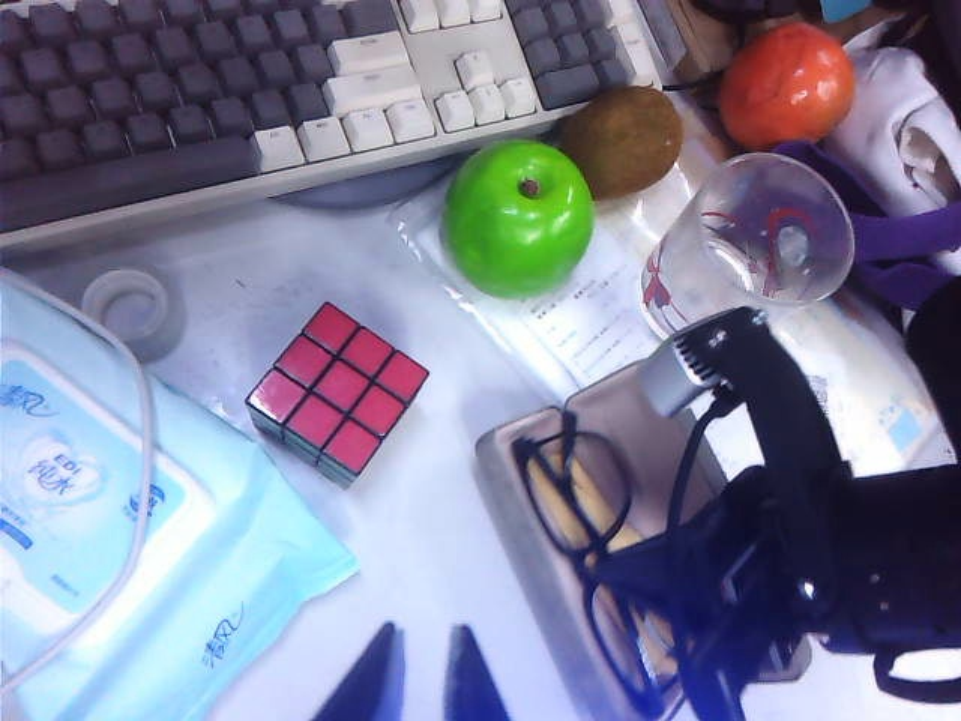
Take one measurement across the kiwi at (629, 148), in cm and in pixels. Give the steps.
Real span: about 5.8 cm
Edges: (595, 96), (653, 183)
Span in pixels = sqrt((653 - 595)^2 + (183 - 96)^2) = 105 px
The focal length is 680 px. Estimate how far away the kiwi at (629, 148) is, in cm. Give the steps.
Distance from the camera = focal length * real span / span in pixels = 680 * 5.8 / 105 = 37.6 cm
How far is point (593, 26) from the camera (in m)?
0.402
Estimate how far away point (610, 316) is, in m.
0.399
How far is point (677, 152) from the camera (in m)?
0.388
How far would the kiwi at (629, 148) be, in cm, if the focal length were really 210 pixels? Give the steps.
Distance from the camera = focal length * real span / span in pixels = 210 * 5.8 / 105 = 11.6 cm
